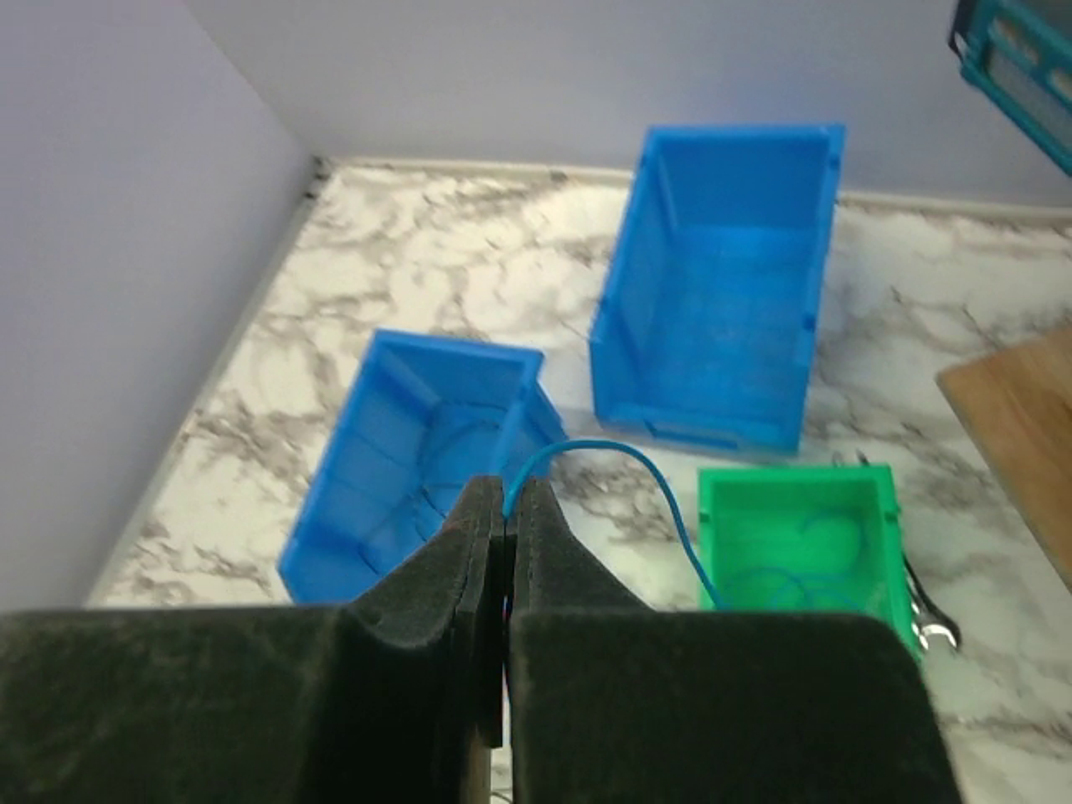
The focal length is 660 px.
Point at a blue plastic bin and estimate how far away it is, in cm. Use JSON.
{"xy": [700, 342], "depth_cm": 56.8}
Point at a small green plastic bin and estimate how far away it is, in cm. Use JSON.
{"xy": [801, 536], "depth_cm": 48.1}
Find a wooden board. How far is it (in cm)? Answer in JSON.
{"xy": [1010, 397], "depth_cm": 46.6}
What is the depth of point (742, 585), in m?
0.480
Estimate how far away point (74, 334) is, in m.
0.641
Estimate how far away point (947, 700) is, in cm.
41.8
